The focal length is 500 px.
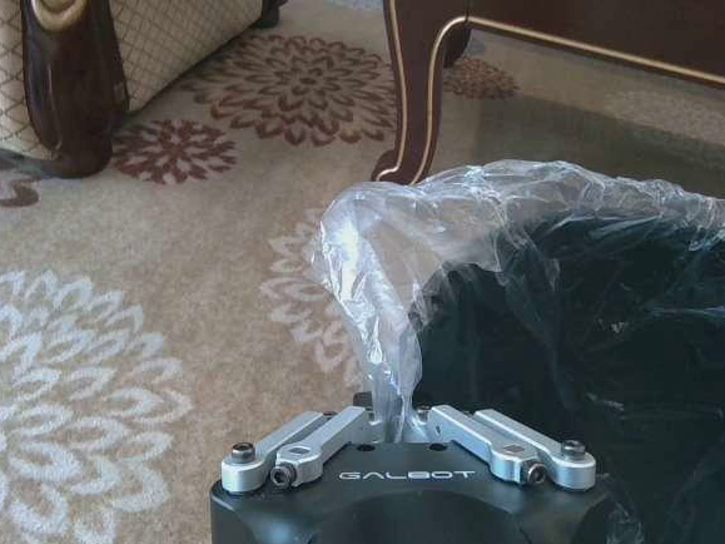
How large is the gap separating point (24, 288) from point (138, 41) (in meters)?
0.480

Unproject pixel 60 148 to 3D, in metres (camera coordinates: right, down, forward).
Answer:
(-0.460, -0.188, 0.756)

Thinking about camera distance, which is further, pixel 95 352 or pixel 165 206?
pixel 165 206

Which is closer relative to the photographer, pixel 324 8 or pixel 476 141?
pixel 476 141

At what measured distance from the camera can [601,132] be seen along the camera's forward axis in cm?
127.3

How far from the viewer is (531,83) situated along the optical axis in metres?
1.449

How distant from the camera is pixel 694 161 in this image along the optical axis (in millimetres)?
1238

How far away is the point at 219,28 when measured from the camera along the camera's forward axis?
1.146 m

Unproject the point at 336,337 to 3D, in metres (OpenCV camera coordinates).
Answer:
(-0.035, 0.088, 0.659)

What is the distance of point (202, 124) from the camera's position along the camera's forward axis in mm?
1007

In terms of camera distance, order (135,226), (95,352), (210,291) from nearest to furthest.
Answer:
1. (95,352)
2. (210,291)
3. (135,226)

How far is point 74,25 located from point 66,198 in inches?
9.99

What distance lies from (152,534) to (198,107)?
0.861 meters

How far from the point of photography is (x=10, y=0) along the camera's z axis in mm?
627

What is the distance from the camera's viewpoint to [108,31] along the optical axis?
78.1cm

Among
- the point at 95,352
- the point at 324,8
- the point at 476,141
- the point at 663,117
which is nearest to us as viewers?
the point at 95,352

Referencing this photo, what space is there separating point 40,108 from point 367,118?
0.645 metres

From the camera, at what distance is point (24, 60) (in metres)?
0.661

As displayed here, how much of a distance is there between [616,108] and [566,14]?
88.9cm

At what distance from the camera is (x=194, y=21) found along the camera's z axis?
3.385 ft

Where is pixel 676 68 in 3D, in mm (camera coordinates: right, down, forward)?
(426, -276, 670)

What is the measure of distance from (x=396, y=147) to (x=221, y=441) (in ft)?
1.825

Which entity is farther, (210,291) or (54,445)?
(210,291)
